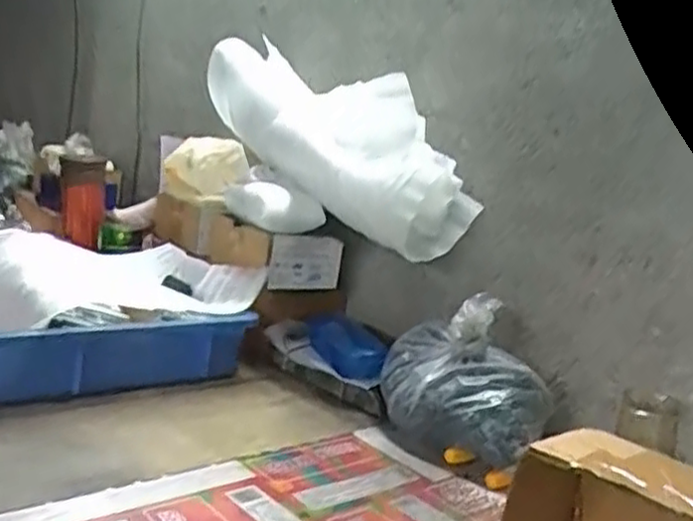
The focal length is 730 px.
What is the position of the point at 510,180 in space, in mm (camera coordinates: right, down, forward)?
(180, -88, 802)

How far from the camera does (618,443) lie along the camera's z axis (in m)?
0.382

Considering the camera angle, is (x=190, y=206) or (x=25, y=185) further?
(x=25, y=185)

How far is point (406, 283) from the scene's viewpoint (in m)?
1.021

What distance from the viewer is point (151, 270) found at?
104.2cm

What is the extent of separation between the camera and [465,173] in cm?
85.0

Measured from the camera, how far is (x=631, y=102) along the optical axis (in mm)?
711

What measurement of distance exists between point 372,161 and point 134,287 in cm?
43.2

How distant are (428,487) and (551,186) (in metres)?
0.338

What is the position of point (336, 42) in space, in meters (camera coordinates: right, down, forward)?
(-0.015, -0.303, 1.017)

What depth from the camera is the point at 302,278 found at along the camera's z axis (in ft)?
3.042

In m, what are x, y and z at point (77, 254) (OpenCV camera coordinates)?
(-0.357, -0.009, 0.972)

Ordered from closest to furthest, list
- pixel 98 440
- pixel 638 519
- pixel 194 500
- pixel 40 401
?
pixel 638 519, pixel 194 500, pixel 98 440, pixel 40 401

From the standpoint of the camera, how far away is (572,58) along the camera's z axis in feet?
2.450

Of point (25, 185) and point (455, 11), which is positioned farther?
point (25, 185)

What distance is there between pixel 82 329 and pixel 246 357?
0.242 metres

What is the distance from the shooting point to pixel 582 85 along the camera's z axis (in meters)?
0.742

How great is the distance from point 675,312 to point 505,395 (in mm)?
176

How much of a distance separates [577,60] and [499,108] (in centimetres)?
10.0

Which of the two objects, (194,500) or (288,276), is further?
(288,276)

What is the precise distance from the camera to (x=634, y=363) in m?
0.713

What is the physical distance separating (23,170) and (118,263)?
1.918 ft

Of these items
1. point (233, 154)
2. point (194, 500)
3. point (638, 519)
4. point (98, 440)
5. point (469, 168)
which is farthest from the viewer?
point (233, 154)
